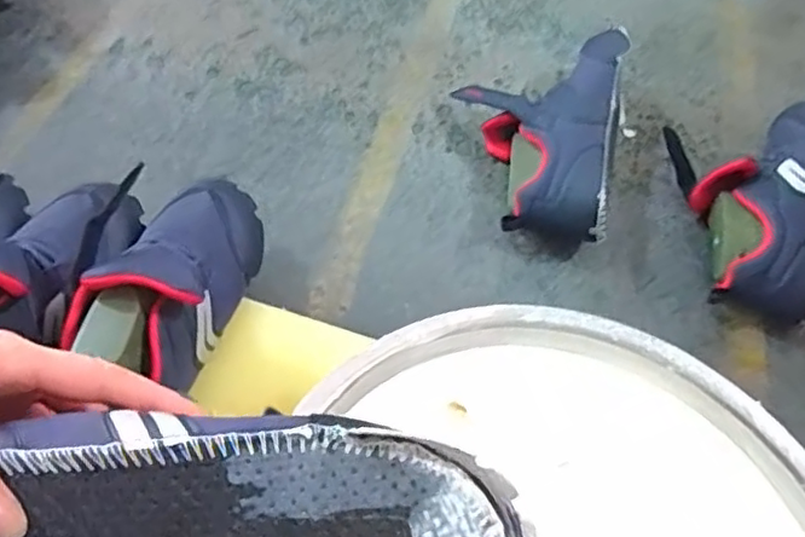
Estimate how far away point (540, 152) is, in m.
0.653
